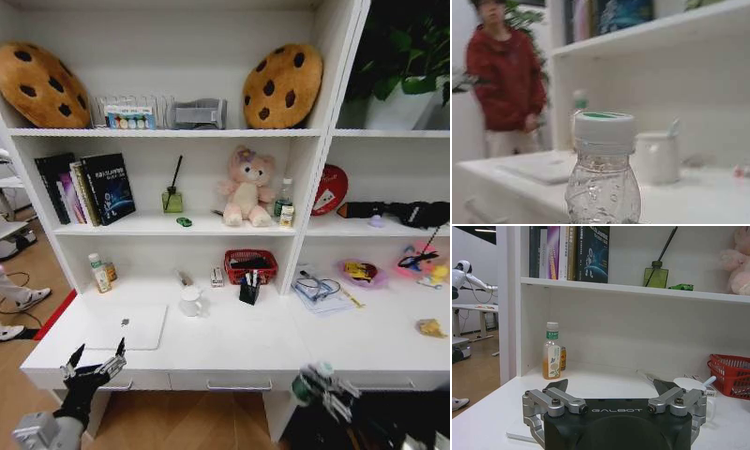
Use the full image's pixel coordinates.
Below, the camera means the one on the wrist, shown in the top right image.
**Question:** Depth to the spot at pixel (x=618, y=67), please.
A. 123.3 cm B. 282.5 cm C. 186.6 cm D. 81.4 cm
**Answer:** A

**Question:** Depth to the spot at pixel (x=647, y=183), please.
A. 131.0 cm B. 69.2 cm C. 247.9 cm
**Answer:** B

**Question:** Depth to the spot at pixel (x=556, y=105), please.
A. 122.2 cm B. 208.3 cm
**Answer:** A

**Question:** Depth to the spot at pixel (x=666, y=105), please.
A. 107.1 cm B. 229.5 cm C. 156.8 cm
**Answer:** A

